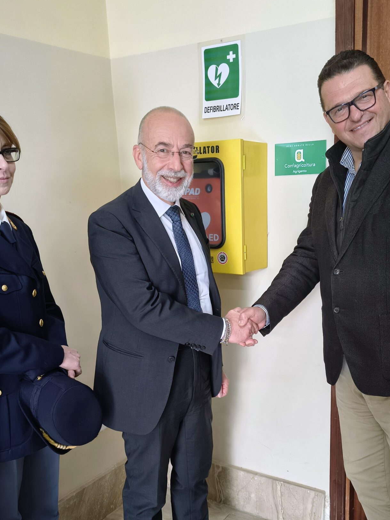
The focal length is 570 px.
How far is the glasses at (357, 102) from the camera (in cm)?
150.0
